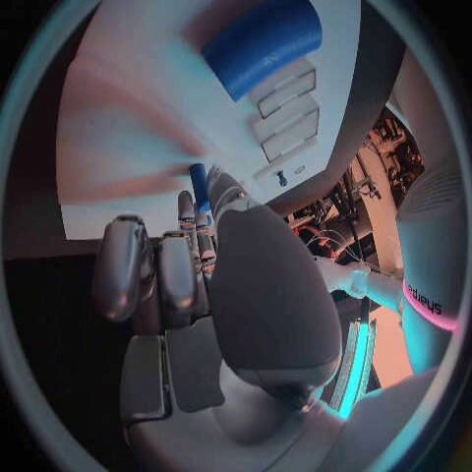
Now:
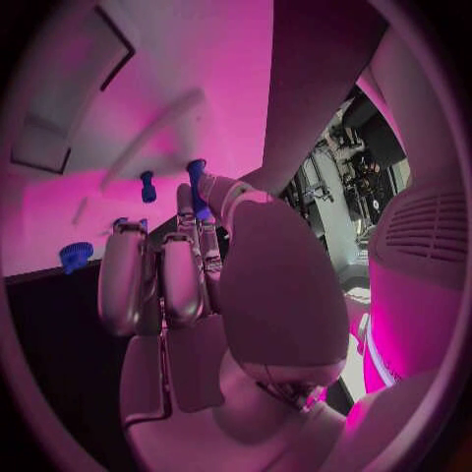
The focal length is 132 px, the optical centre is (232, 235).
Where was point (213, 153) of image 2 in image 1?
[308, 164]
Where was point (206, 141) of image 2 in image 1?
[309, 158]
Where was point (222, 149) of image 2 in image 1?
[312, 161]
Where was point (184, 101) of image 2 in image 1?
[309, 142]
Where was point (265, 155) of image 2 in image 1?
[328, 162]
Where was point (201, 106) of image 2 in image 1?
[314, 144]
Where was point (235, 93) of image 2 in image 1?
[325, 137]
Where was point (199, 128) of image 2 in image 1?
[309, 153]
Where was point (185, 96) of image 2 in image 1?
[310, 140]
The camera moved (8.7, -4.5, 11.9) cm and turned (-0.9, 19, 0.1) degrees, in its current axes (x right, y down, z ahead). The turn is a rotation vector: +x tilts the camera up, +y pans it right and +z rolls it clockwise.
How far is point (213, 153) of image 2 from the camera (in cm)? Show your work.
Match in image 1: (308, 164)
Lens distortion: too large to triangulate
Depth ≈ 12.8 cm
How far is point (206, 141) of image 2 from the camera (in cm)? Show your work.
Match in image 1: (309, 158)
Lens distortion: too large to triangulate
Depth ≈ 10.5 cm
